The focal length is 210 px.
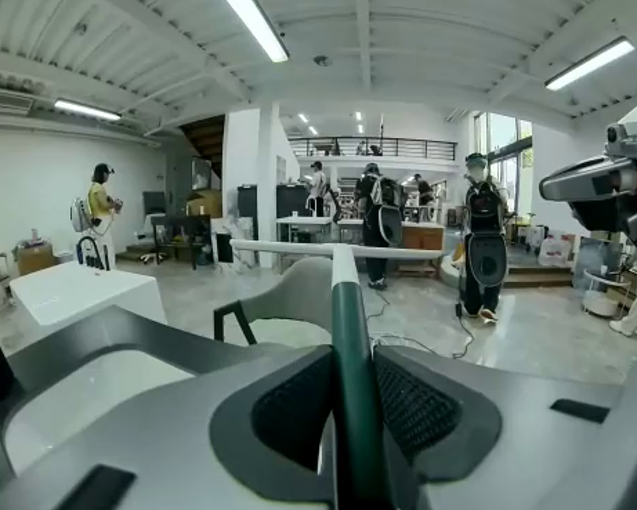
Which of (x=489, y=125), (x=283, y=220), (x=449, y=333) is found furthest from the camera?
(x=489, y=125)

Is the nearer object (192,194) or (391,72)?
(391,72)

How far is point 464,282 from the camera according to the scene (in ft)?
6.507

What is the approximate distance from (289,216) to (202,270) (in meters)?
1.710

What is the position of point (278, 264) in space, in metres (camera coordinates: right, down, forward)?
(-0.679, 0.165, 3.574)

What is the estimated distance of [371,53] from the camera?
5.861 ft

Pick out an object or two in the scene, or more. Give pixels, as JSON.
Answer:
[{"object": "handle", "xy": [351, 346]}]

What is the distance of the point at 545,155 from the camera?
8.515ft

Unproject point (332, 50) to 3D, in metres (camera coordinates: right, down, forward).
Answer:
(0.050, -2.453, 1.882)

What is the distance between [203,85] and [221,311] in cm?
376.4

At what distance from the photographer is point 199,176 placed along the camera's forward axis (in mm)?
4011

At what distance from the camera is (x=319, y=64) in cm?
174.9

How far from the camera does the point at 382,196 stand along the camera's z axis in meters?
2.248

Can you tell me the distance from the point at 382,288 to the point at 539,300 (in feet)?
6.998

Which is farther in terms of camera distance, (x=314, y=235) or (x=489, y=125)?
(x=489, y=125)

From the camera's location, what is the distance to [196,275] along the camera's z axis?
10.266 ft

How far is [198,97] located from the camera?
117.47 inches

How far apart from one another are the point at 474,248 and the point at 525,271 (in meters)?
2.038
